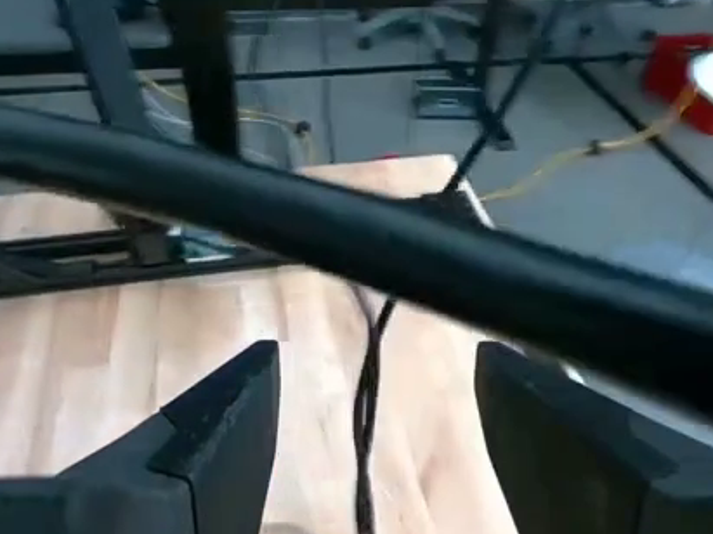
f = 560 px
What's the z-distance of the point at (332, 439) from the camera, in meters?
About 0.492m from the camera.
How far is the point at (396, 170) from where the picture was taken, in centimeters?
Roughly 77.9cm from the viewpoint.
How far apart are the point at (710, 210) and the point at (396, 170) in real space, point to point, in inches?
Around 70.2in, point to point.
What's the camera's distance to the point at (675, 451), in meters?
Roughly 0.064m from the viewpoint.
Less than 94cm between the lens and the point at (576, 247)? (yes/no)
no
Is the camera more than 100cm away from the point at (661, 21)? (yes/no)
yes
